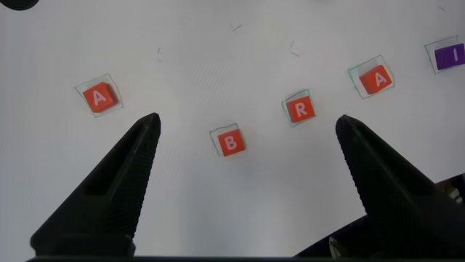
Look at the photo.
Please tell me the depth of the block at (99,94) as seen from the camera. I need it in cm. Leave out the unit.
29.9
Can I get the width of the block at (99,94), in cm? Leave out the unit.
3.4
